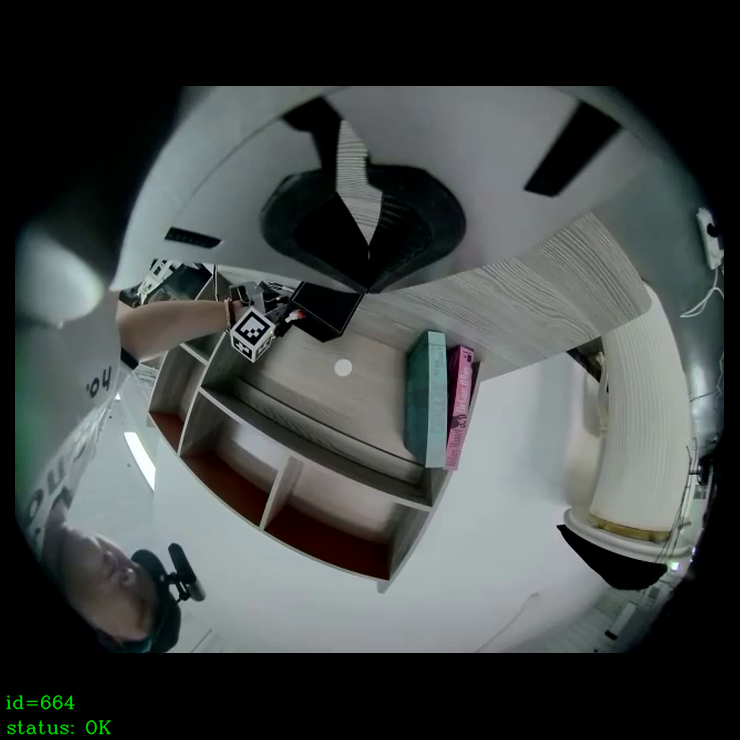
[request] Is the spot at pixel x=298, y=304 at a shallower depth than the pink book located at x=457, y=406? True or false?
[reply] true
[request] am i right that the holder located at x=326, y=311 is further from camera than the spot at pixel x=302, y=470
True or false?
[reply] false
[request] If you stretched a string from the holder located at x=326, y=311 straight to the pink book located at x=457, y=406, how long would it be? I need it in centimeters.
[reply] about 27.4 centimeters
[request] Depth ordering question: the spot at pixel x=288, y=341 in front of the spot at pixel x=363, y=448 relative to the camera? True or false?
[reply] false
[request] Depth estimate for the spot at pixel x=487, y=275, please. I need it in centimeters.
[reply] about 16.7 centimeters
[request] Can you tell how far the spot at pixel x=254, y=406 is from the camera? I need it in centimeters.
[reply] about 41.6 centimeters
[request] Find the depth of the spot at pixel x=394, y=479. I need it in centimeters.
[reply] about 36.7 centimeters
